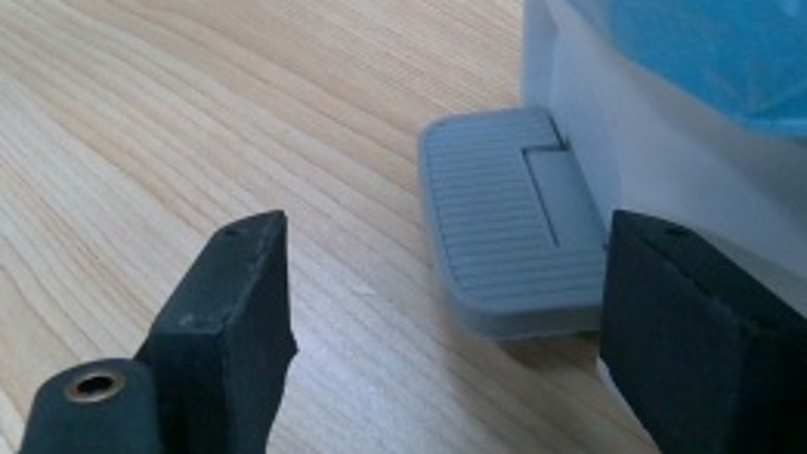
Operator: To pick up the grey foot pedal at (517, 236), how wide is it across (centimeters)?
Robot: 3.8 cm
